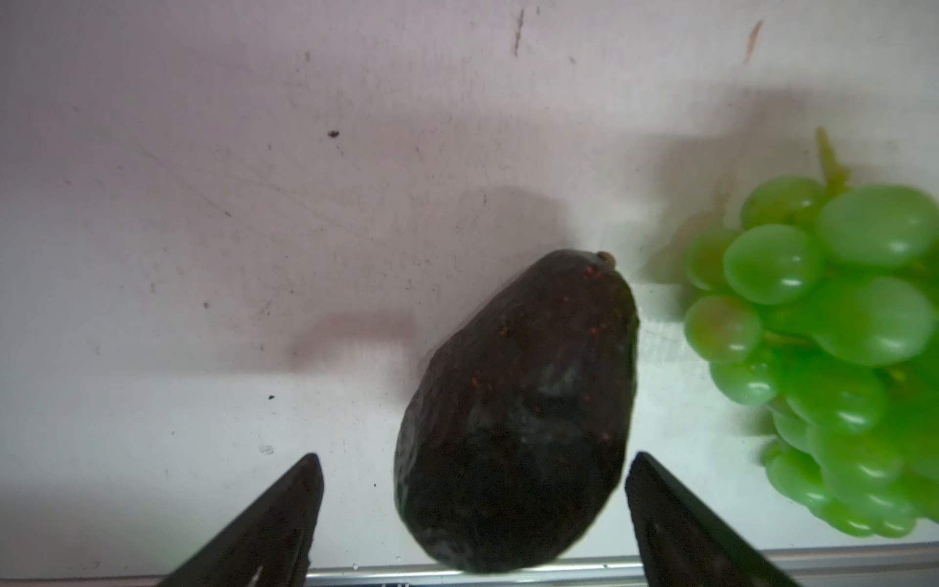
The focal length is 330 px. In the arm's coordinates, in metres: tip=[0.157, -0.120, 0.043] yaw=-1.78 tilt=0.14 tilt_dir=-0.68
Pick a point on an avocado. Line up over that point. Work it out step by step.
Avocado: pixel (510, 453)
Going straight down, the gripper lands at: (468, 478)
Offset right in the image ≈ 0.009 m
Offset up in the image ≈ 0.020 m
Image right, in the arm's axes = (cos(yaw), sin(yaw)) = (cos(-1.78), sin(-1.78)) = (-0.208, -0.978)
Image up, in the arm's axes = (-sin(yaw), cos(yaw)) = (0.978, -0.208)
Move = offset right * image right + offset up * image up = 0.009 * (-0.208, -0.978) + 0.020 * (0.978, -0.208) = (0.018, -0.013) m
Goal = tip + move = (0.157, -0.120) + (0.018, -0.013) = (0.175, -0.133) m
Length of the move = sqrt(0.018^2 + (-0.013)^2) = 0.022 m
Lined up already (within 0.02 m)? 0.022 >= 0.02, so no
